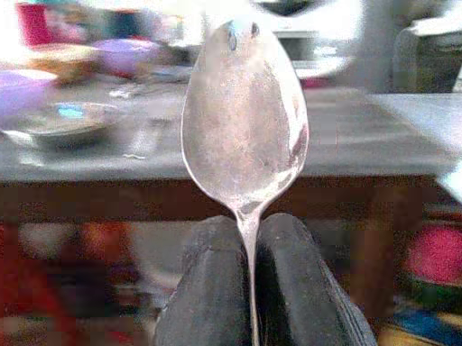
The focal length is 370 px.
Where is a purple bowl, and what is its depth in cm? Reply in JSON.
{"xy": [123, 54], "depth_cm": 79.5}
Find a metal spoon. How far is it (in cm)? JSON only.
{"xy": [244, 122], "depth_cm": 11.3}
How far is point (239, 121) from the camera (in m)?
0.114
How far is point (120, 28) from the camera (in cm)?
90.0
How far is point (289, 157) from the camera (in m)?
0.110
